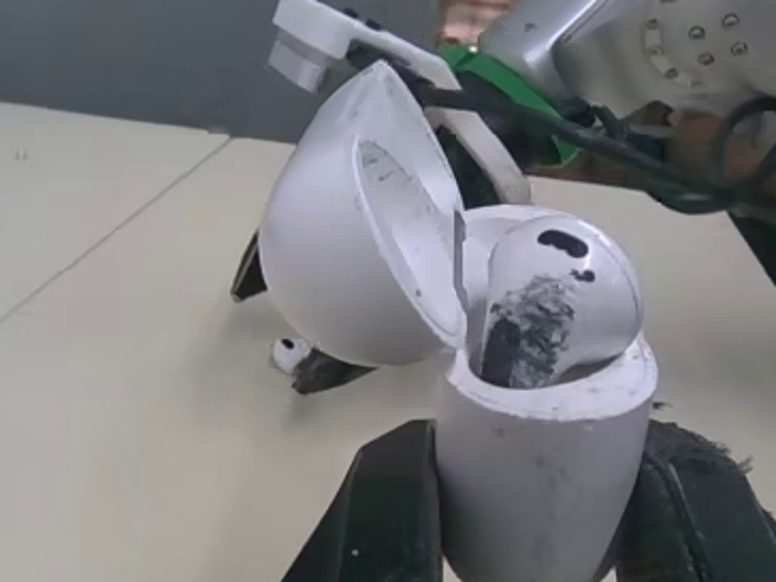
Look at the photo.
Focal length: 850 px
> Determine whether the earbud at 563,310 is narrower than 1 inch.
Yes.
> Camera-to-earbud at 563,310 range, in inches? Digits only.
2.9
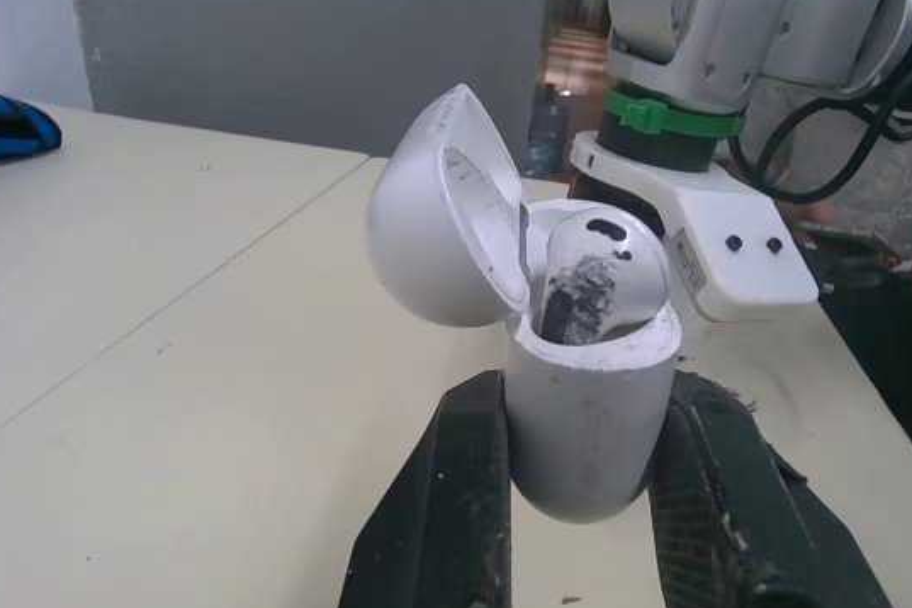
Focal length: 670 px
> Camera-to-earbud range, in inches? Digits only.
2.8
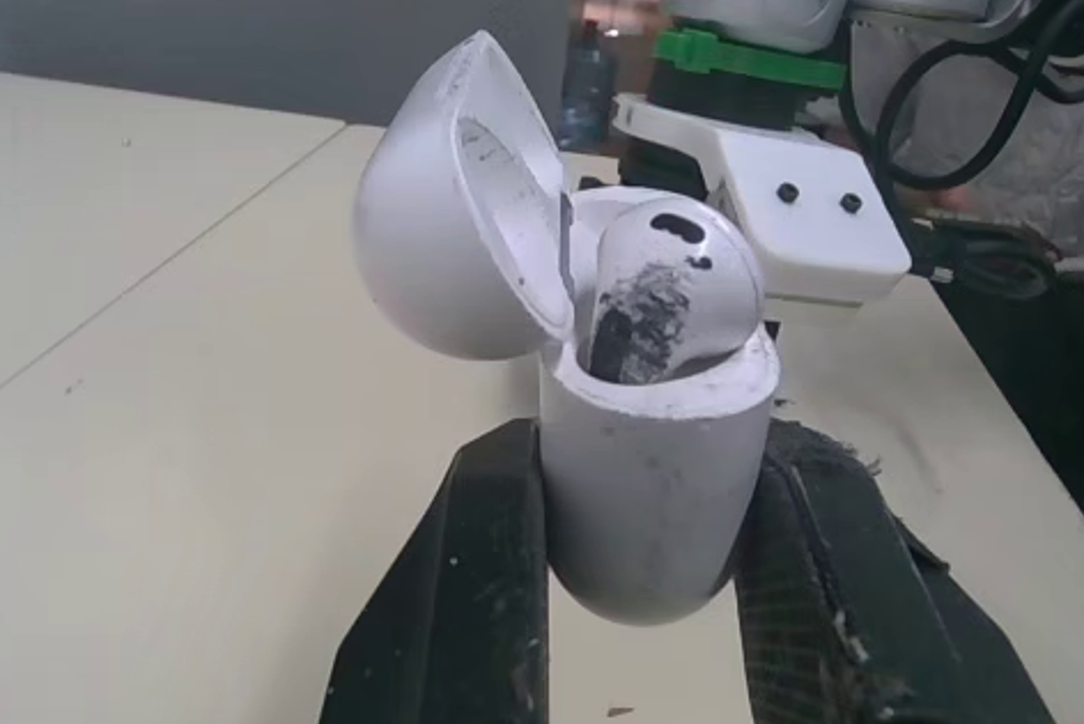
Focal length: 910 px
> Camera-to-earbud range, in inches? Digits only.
2.8
